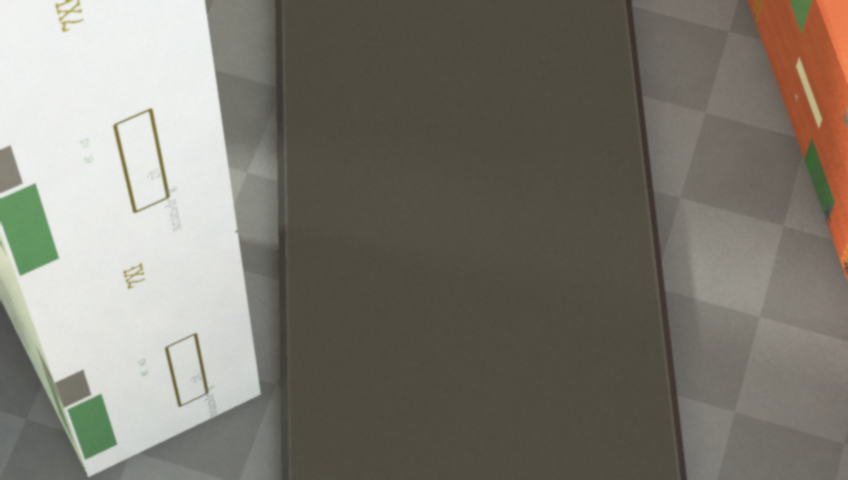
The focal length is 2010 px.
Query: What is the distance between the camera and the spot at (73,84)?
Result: Approx. 27.7 centimetres
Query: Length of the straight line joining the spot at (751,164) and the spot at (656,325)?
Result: Approx. 4.8 centimetres
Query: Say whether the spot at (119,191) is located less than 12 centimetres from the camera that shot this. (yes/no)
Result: No
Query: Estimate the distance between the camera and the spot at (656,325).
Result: Approx. 39.2 centimetres
